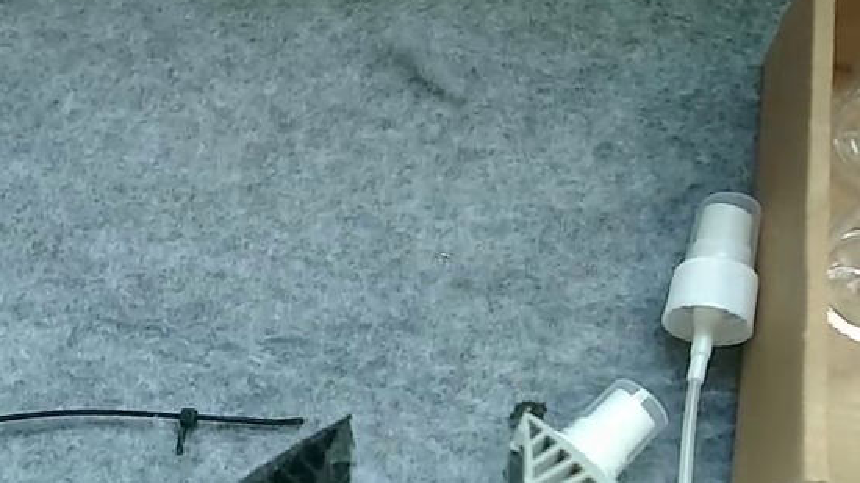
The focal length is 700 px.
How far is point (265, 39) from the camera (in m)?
0.257
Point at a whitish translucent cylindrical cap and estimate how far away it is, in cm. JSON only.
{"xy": [624, 418], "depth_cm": 18.5}
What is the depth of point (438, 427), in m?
0.204
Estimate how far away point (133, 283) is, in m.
0.229
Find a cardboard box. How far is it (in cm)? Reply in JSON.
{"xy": [804, 416], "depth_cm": 15.7}
